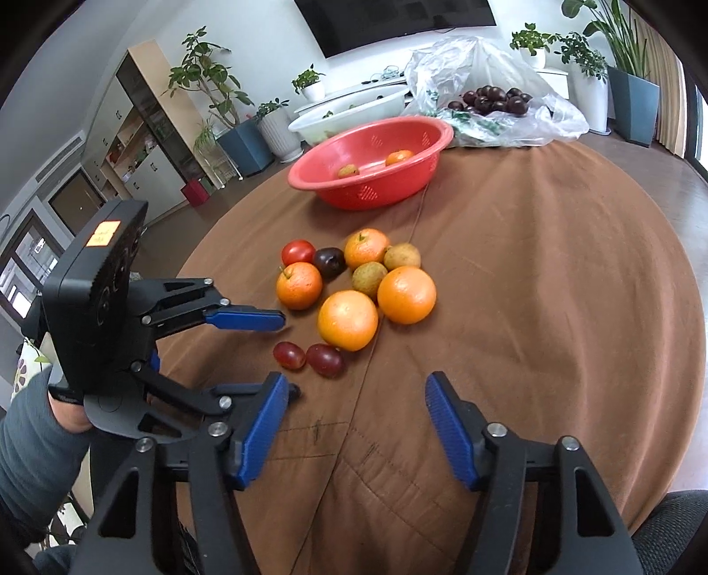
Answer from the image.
nearer the camera, point 254,118 or point 399,317	point 399,317
camera range to the white bowl at 349,113 (m)	0.306
which farther point 300,193 vs the red bowl at 411,174	point 300,193
lens-to-point 301,117 distance (m)	0.431
